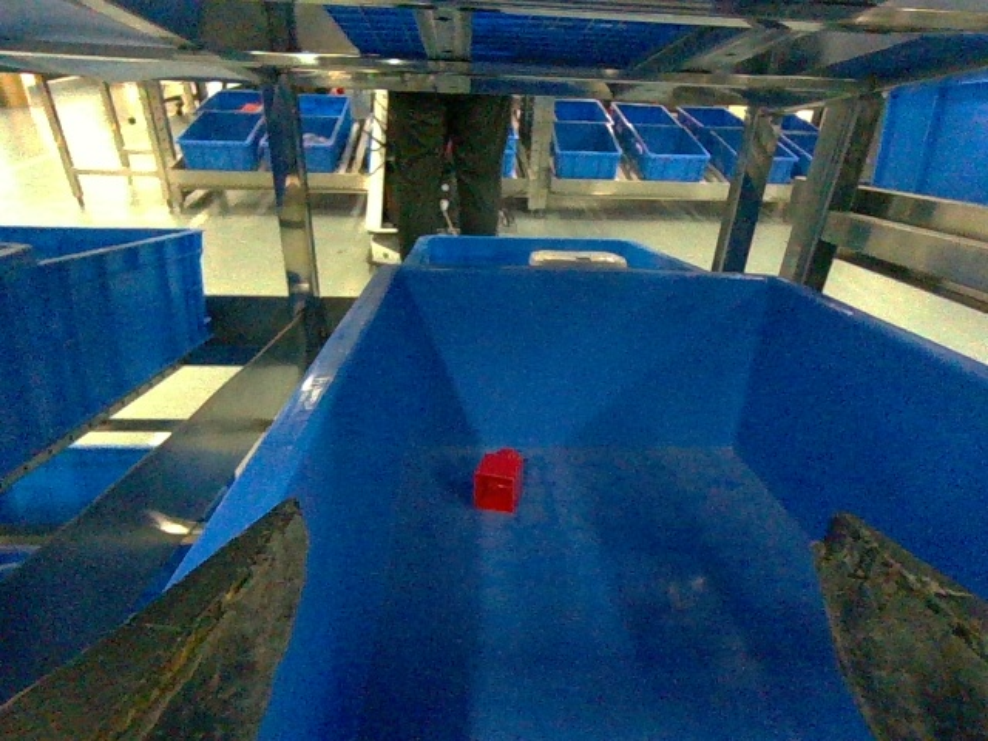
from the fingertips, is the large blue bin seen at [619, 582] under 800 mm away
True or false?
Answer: True.
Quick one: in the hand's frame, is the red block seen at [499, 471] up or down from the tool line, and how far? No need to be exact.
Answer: 231 mm down.
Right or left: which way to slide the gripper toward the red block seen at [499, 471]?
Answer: Left.
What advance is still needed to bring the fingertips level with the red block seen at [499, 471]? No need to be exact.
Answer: 305 mm.
